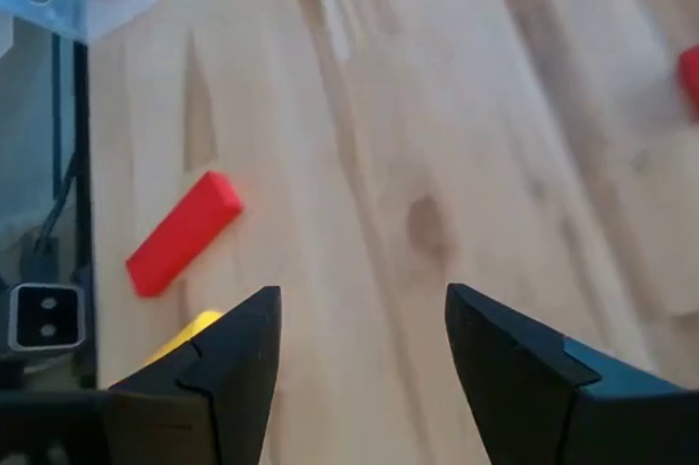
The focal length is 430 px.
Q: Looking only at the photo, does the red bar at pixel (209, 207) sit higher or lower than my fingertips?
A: higher
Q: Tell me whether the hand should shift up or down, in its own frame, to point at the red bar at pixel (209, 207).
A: down
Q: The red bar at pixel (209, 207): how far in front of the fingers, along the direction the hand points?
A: 14cm
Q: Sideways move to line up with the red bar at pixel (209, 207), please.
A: 8cm left
